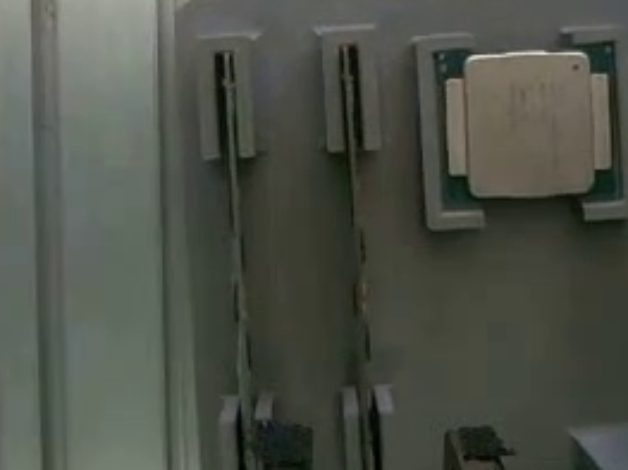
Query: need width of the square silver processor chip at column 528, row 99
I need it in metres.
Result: The square silver processor chip at column 528, row 99 is roughly 0.038 metres across.
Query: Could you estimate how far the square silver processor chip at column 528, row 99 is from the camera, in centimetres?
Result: Relative to the camera, the square silver processor chip at column 528, row 99 sits at a depth of 28.0 centimetres.
